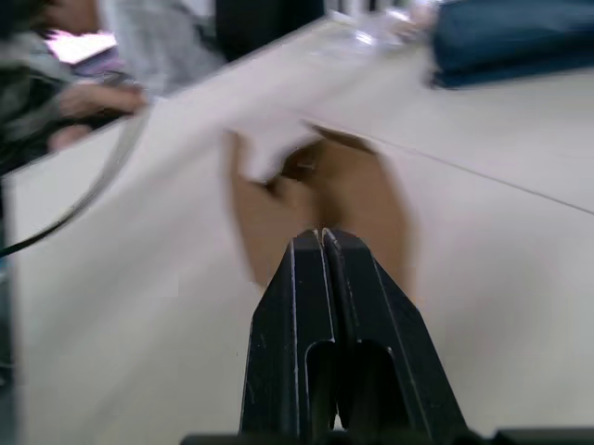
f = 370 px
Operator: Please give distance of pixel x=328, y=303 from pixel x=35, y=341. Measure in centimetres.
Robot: 31.0 cm
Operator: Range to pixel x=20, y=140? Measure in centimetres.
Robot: 83.9 cm
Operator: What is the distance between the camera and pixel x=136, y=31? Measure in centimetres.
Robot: 87.9 cm
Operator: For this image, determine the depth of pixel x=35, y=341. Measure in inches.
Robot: 10.9 in
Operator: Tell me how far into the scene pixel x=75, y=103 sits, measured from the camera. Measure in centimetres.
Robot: 73.1 cm
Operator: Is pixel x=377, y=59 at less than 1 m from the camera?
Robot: yes
